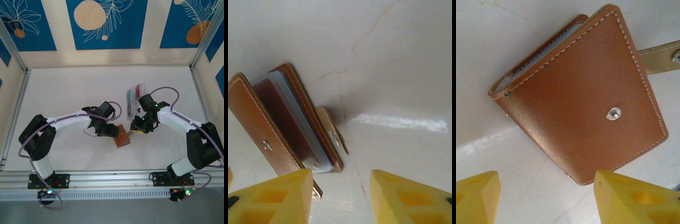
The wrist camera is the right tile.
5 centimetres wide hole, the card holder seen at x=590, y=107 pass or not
No

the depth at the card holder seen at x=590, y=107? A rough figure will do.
Approximately 10 centimetres

